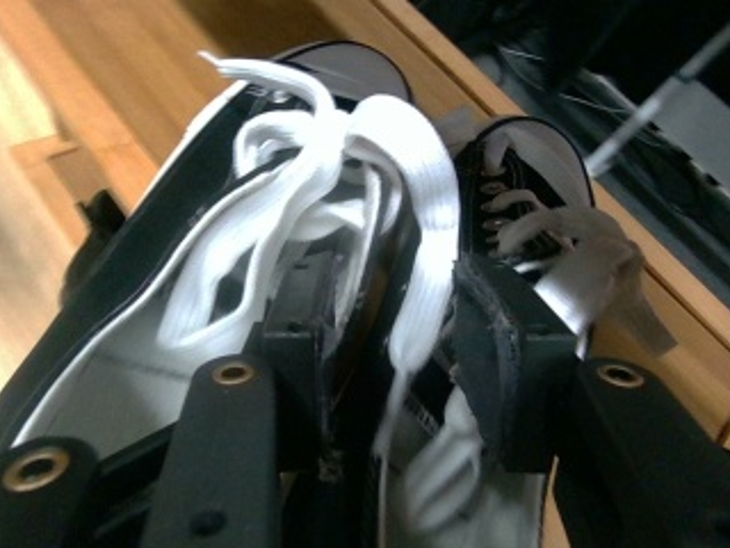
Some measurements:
- Camera distance of the spot at (724, 377)? No need to be exact.
- Somewhere near 25 cm.
- depth from camera for the spot at (151, 133)
No need to be exact.
- Maybe 21 cm.
- Compare the spot at (715, 259) with the spot at (169, 23): which one is closer to the camera?
- The spot at (169, 23) is in front.
- Is the spot at (293, 375) at a shallower depth than the spot at (434, 291)?
- Yes
- The spot at (115, 163) is how far from the camera? No need to be exact.
- The depth is 20 cm.
- Please give distance of the spot at (169, 23) from the spot at (151, 133). No need to be exact.
- Roughly 8 cm in a straight line.
